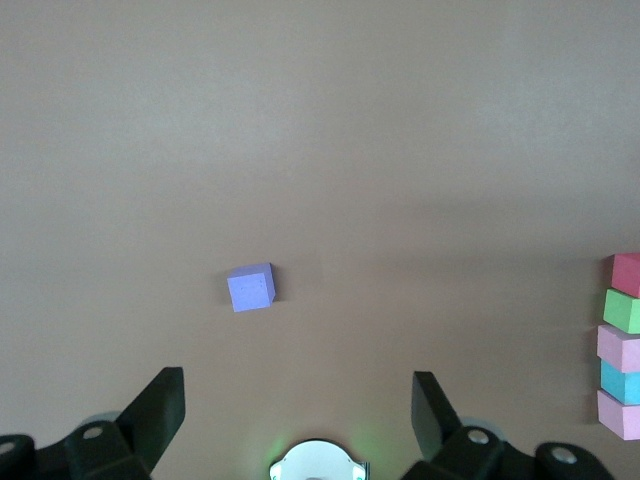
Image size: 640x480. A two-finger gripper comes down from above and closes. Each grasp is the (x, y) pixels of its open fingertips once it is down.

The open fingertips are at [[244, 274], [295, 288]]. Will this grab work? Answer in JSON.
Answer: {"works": false, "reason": "finger_hits_object"}

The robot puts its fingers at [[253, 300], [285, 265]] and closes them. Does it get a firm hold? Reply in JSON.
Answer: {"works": false, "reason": "finger_hits_object"}

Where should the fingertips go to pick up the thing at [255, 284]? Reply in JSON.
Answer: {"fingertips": [[229, 273], [274, 300]]}

